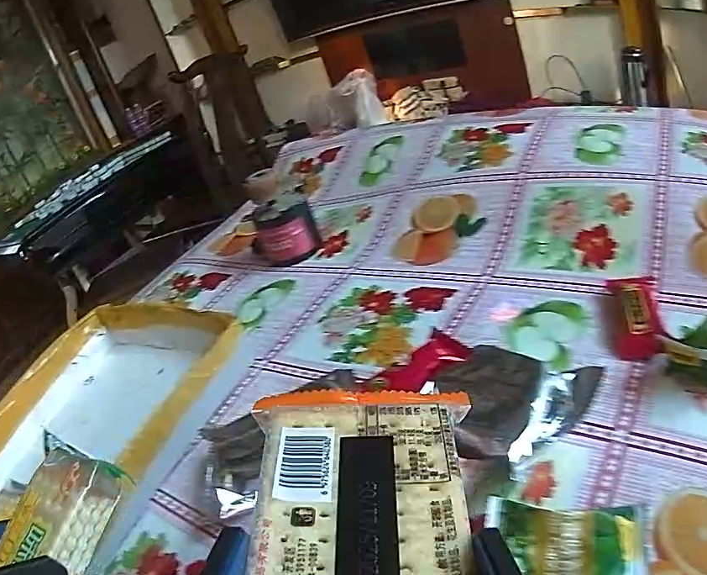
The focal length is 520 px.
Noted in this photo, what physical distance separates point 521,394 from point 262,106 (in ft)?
10.057

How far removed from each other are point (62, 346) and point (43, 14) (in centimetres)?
347.0

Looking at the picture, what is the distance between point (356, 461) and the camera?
4.98 inches

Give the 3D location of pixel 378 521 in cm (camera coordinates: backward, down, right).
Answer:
(-10.9, 5.3, 0.6)

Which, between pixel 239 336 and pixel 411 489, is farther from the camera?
pixel 239 336

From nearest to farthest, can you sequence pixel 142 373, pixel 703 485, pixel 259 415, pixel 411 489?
pixel 411 489, pixel 259 415, pixel 703 485, pixel 142 373

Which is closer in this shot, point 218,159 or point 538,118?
point 538,118

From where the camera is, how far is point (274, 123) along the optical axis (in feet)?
9.893

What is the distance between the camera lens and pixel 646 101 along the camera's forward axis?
1.769 m

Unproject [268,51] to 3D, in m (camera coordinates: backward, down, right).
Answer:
(-2.748, -1.379, -0.477)

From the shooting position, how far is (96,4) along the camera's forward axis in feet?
9.763

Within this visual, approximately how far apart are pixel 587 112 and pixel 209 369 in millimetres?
438

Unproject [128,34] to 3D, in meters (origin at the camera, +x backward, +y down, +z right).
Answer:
(-3.071, -1.840, -1.521)

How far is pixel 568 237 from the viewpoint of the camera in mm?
363

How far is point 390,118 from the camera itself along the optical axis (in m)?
2.351

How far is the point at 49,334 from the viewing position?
271.4cm

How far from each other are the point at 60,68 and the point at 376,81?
6.745 ft

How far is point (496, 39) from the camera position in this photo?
2145mm

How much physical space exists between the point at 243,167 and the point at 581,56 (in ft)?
5.041

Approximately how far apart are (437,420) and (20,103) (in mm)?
3465

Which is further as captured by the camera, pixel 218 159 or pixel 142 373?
pixel 218 159

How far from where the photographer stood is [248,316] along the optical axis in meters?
0.431

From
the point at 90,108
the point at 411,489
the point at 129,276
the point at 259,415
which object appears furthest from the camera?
the point at 90,108
